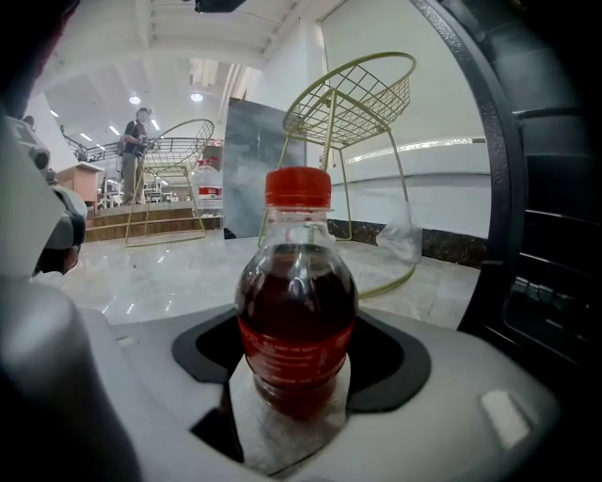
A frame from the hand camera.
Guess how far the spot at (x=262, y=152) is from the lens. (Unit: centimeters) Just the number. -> 72.8
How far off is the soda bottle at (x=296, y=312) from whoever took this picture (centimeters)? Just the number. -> 5.9
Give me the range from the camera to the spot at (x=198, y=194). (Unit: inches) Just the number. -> 39.4
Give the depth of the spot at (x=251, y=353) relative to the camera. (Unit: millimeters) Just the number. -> 70
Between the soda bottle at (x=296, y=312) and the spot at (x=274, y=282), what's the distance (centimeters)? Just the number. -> 1.7
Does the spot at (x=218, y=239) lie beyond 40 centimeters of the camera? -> Yes.
